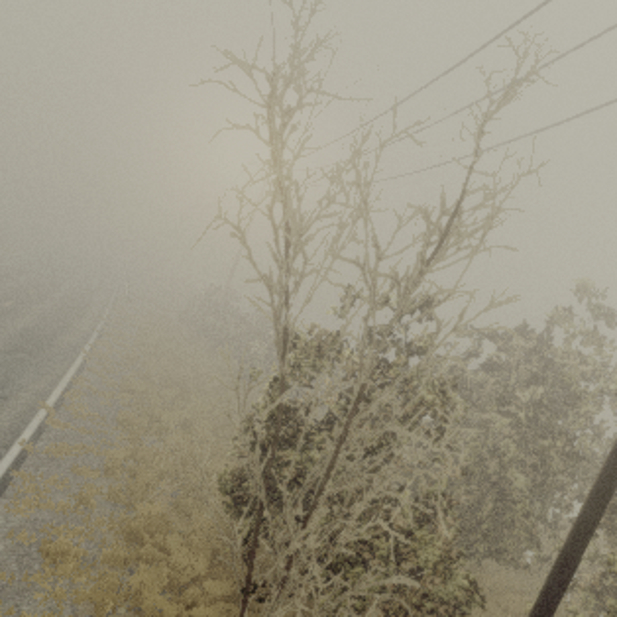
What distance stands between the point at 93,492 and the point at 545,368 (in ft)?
33.4

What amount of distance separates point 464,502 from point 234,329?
84.1 feet

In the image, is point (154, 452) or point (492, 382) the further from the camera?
point (154, 452)

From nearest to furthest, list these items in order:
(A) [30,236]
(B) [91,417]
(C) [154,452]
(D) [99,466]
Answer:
(D) [99,466], (C) [154,452], (B) [91,417], (A) [30,236]

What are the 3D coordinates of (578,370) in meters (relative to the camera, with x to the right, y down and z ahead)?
(5.35, 1.23, 11.73)

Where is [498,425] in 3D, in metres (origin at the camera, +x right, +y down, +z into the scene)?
(4.12, 2.55, 12.93)

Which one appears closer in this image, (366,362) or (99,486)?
(366,362)

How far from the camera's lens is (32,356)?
2255 centimetres

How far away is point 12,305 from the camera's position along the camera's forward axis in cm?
3034

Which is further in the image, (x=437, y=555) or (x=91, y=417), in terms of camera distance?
(x=91, y=417)

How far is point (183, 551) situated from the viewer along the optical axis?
11.3 metres

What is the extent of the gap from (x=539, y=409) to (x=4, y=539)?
1018cm

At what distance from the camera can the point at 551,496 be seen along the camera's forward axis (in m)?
13.9

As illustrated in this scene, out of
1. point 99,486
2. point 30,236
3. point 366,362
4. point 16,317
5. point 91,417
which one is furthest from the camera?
point 30,236

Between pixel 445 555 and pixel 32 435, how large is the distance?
1035 centimetres

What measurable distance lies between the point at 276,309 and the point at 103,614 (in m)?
5.18
